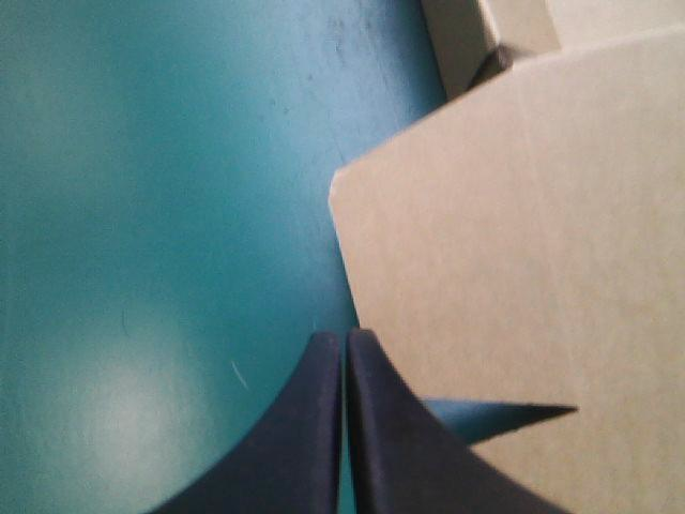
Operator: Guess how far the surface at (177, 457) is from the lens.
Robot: 0.312 meters
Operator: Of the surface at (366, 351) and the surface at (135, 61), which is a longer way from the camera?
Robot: the surface at (135, 61)
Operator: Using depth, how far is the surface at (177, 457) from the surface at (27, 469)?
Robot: 0.088 meters
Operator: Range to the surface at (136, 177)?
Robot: 0.342 meters
